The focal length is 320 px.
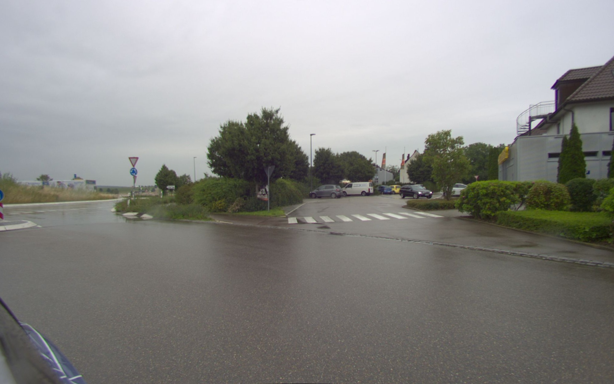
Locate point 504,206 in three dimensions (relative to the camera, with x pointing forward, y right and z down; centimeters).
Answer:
(1135, 719, 53)

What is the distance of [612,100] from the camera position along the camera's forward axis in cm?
2030

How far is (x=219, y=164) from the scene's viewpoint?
2444 centimetres

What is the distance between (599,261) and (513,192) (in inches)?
216

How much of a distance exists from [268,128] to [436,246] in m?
14.5

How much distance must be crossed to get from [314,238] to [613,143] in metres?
18.2

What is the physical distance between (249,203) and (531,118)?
2436 cm

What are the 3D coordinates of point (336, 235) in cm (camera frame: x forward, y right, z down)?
(1035, 111, 141)

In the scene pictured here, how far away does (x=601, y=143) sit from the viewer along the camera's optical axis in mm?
17238

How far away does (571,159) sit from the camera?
15434mm

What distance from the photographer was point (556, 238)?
8568 millimetres

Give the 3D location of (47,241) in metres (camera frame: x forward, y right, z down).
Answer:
(10.31, -8.23, 1.58)

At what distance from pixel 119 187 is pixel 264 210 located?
11115 mm

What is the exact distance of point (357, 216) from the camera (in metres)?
15.7

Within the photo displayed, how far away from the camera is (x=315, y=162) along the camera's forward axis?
4676 cm

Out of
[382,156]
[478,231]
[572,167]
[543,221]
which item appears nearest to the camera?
[543,221]

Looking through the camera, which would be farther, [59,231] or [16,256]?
[59,231]

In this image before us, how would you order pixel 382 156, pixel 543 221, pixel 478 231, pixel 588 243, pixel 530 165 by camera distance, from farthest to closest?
pixel 382 156, pixel 530 165, pixel 478 231, pixel 543 221, pixel 588 243

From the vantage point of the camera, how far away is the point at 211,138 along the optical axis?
82.2 ft

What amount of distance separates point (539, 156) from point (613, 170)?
11.8ft

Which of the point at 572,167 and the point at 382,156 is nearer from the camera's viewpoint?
the point at 572,167

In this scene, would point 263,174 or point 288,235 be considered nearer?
point 288,235

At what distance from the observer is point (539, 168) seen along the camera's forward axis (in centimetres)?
1850
